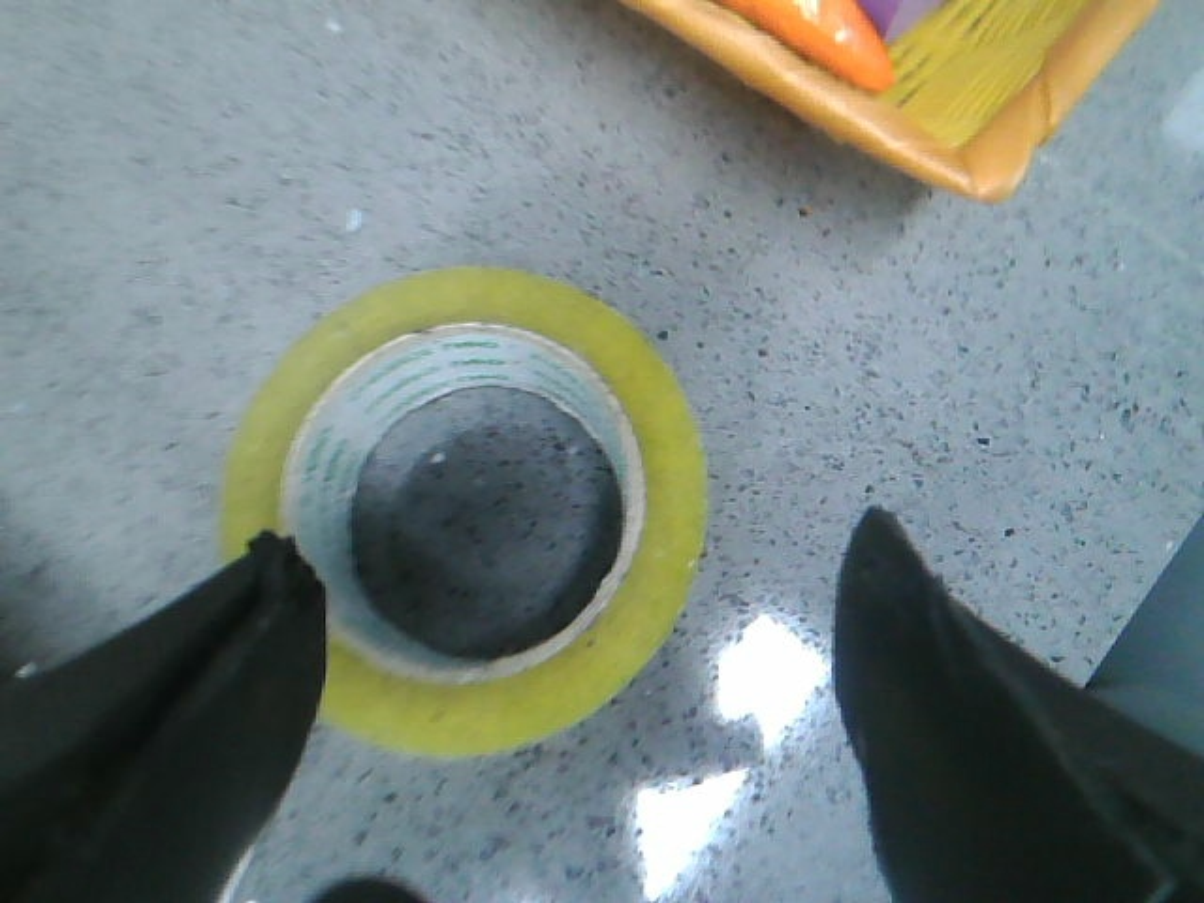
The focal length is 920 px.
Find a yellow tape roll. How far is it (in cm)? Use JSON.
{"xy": [424, 337], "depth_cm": 22.4}
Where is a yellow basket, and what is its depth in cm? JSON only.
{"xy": [992, 74], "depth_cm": 23.7}
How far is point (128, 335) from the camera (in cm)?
27.0
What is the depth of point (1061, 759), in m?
0.071
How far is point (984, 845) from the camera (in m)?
0.078
